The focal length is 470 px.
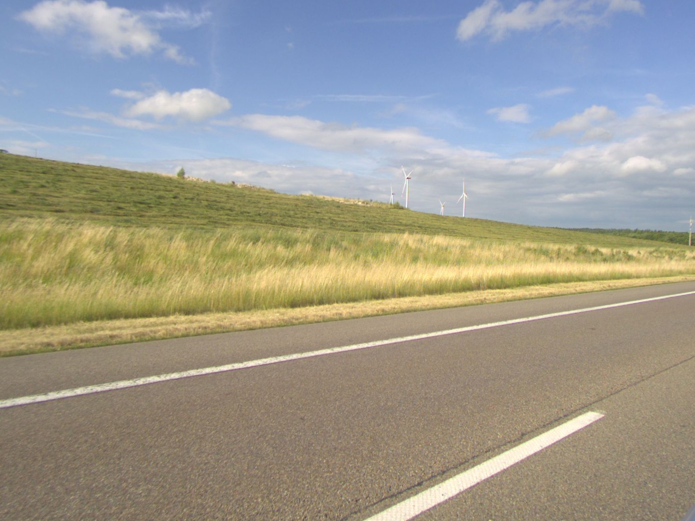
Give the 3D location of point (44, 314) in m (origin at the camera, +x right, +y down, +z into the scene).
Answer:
(-6.52, 1.12, 10.18)

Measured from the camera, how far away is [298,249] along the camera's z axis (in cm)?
2680

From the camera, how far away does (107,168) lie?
218 feet

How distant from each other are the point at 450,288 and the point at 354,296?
5002 mm

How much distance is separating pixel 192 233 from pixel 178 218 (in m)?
9.53

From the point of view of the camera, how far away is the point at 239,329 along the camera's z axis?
9.51 meters

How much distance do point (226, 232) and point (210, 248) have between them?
15.2ft

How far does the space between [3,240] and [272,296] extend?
14.1 metres

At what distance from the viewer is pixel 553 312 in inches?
477

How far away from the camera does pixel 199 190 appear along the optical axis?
6102 centimetres

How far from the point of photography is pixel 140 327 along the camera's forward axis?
9704 mm

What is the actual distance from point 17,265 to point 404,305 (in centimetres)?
1384

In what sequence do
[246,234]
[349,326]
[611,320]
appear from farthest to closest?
[246,234] > [611,320] > [349,326]

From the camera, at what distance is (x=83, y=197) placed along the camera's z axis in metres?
37.2

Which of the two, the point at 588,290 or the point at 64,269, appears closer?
the point at 64,269

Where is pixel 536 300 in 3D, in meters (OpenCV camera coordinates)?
(6.18, 1.27, 15.51)

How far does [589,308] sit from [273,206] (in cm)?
4714

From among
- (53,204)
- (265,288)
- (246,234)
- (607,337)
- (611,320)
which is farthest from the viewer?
(53,204)

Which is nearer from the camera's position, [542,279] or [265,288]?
[265,288]

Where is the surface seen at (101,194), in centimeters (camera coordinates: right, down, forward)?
(-2110, -548, 4037)

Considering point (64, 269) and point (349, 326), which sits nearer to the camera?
point (349, 326)

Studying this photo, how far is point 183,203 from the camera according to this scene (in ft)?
142

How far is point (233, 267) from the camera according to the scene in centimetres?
1961
